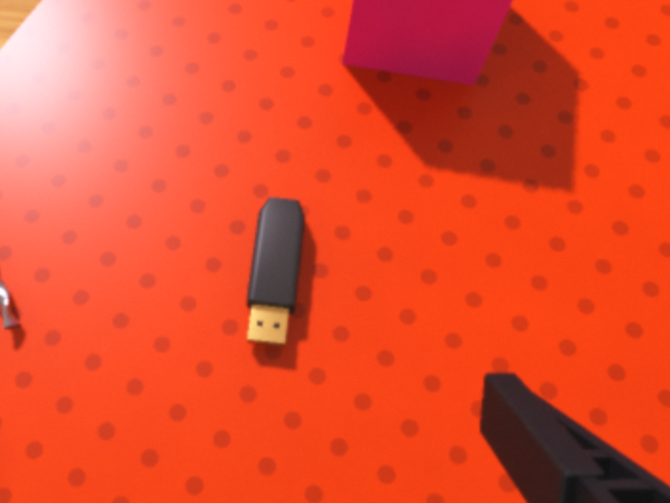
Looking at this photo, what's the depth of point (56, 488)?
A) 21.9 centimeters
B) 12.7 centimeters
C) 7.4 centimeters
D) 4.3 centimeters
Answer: A) 21.9 centimeters
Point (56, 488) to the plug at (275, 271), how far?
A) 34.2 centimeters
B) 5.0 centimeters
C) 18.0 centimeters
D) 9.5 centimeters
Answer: D) 9.5 centimeters
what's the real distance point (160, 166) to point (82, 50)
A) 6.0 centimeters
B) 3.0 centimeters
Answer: A) 6.0 centimeters
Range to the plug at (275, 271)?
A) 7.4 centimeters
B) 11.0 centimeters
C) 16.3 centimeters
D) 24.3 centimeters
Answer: D) 24.3 centimeters
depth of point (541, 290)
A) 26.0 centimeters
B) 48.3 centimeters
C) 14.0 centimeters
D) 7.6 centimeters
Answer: A) 26.0 centimeters
